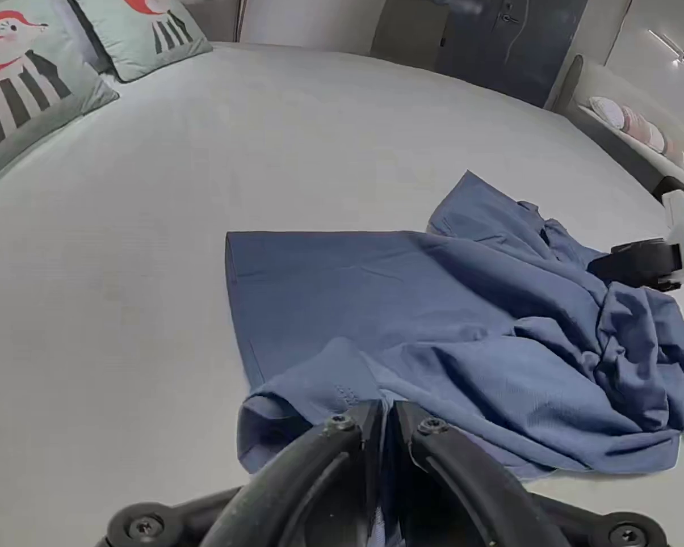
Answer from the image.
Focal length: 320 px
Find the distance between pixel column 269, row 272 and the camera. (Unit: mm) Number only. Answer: 245
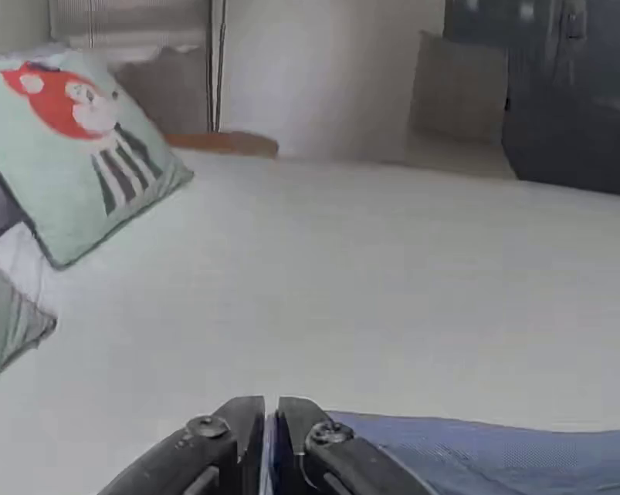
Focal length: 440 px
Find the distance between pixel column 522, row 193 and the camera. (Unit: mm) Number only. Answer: 977
